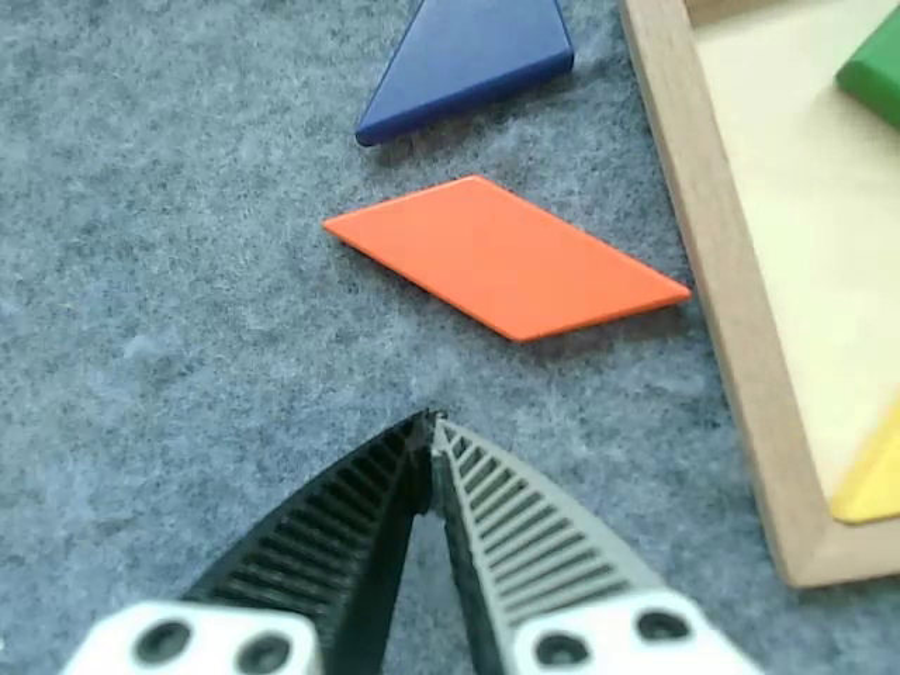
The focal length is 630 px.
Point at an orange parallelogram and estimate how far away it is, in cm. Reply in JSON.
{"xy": [505, 256], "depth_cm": 12.4}
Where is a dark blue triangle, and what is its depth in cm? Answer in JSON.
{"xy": [471, 58], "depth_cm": 12.8}
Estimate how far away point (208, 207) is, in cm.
14.4
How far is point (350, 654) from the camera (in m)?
0.083
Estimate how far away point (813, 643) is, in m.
0.121
